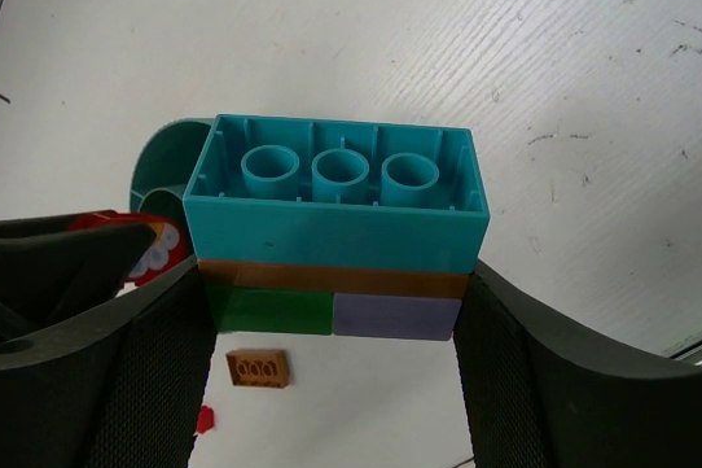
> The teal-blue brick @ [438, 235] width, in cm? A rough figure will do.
Close to 4 centimeters.
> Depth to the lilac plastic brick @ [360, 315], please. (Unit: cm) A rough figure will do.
Looks like 13 centimeters.
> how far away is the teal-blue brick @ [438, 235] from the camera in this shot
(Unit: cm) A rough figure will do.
That's 11 centimeters.
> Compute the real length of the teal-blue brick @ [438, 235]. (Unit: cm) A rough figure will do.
6 centimeters or so.
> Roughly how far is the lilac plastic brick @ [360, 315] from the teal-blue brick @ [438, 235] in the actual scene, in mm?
Best guess: 32 millimeters.
